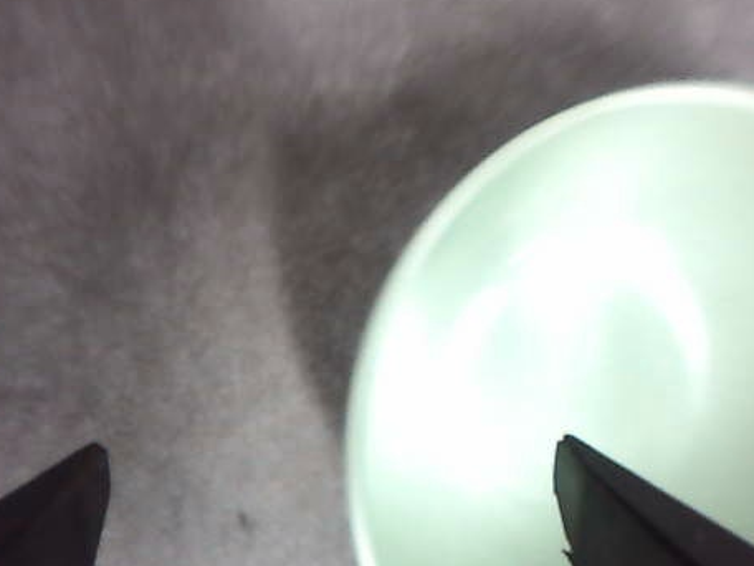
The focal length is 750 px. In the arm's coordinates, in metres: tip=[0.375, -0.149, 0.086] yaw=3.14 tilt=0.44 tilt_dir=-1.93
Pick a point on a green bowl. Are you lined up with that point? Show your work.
Green bowl: at (629, 287)
Spot straight below the gripper: (297, 413)
Gap right in the image ~ 0.080 m
Gap up in the image ~ 0.031 m
Image right, in the arm's axes = (cos(yaw), sin(yaw)) = (cos(3.14), sin(3.14)) = (-1.000, 0.002)
Image up, in the arm's axes = (-sin(yaw), cos(yaw)) = (-0.002, -1.000)
Move = gap right * image right + gap up * image up = 0.080 * (-1.000, 0.002) + 0.031 * (-0.002, -1.000) = (-0.080, -0.031) m
Target = tip + move = (0.375, -0.149) + (-0.080, -0.031) = (0.295, -0.180) m
Length of the move = sqrt((-0.080)**2 + (-0.031)**2) = 0.086 m
Lined up (within 0.02 m)? 0.086 >= 0.02, so no
